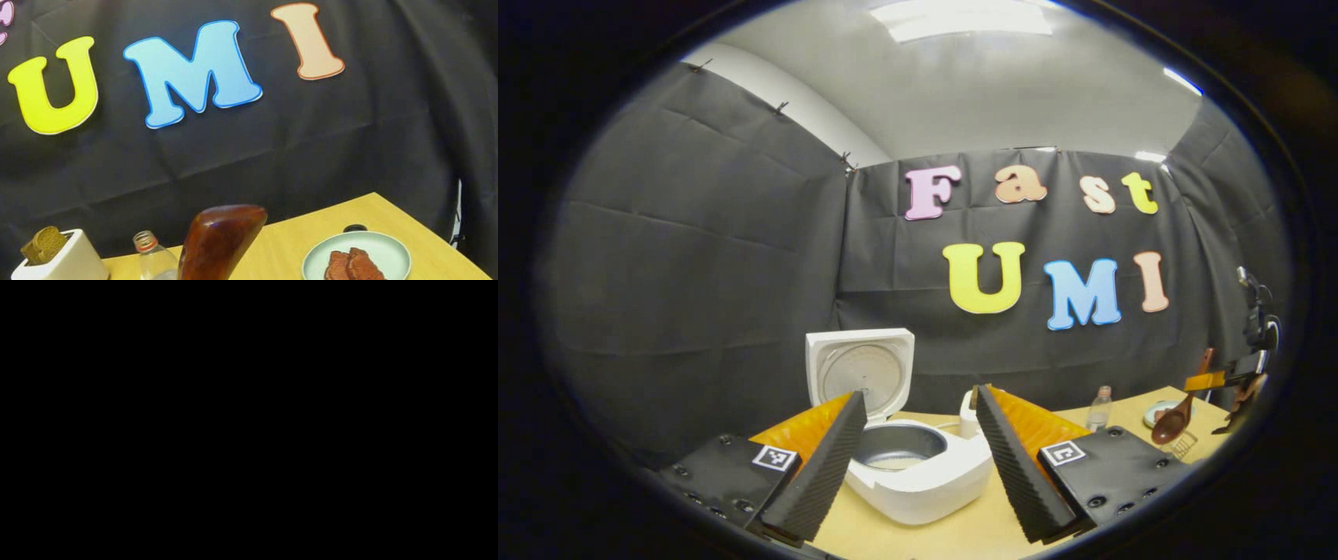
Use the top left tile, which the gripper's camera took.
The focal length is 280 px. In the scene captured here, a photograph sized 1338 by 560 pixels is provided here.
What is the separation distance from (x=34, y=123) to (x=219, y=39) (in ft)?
2.162

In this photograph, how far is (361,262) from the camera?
16.12 inches

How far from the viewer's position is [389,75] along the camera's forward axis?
30.79 inches

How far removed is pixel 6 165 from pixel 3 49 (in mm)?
501

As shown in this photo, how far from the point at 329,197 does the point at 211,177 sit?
38.3 centimetres

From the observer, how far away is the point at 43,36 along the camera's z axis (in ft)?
2.199

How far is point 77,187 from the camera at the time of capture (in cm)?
73.3

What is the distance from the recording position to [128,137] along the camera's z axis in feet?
2.486

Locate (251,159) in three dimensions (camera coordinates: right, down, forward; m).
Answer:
(0.008, 0.066, 0.806)

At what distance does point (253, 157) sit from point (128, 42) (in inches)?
21.94

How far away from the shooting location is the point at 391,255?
0.413 metres

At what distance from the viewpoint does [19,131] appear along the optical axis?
0.664 meters

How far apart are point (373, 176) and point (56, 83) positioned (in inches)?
42.35

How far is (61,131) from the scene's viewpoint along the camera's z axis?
709 mm

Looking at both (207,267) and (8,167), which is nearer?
(207,267)

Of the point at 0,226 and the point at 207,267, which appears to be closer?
the point at 207,267

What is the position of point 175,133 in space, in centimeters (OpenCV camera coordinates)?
(-21.2, -2.3, 77.6)

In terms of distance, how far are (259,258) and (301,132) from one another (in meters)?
0.431

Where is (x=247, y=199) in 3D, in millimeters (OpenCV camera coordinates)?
(-2, 204, 817)

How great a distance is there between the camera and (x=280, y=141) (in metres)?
0.808

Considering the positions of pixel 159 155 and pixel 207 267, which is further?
pixel 159 155
